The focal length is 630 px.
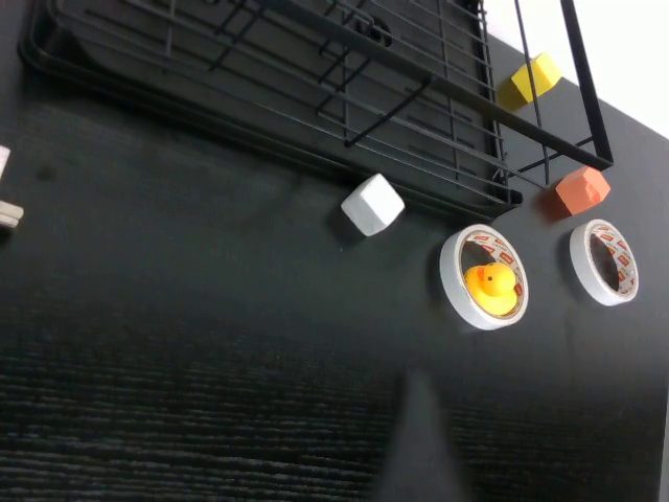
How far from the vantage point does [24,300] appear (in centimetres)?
36.0

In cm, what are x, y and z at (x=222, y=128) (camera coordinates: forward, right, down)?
(47.5, -8.1, -9.9)

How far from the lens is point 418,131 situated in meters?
0.578

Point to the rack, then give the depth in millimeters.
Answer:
[315,85], 528 millimeters

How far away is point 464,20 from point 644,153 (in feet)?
1.202

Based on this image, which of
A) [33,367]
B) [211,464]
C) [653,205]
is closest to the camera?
[211,464]

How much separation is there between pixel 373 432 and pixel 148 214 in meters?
0.222

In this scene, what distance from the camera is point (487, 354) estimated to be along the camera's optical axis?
0.560 meters

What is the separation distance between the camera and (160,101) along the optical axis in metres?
0.452

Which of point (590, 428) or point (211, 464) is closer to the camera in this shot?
point (211, 464)

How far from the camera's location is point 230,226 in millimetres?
457

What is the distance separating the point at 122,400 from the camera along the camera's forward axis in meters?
0.370

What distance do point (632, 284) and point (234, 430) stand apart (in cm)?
73.7

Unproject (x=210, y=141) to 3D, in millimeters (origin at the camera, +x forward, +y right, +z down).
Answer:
(476, -90, -89)

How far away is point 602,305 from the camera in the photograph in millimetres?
692

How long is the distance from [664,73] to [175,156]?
0.736 metres

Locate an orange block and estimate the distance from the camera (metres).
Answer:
[582,190], 0.709 metres

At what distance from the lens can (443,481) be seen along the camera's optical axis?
48.2 cm

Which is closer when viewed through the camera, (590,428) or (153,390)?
(153,390)
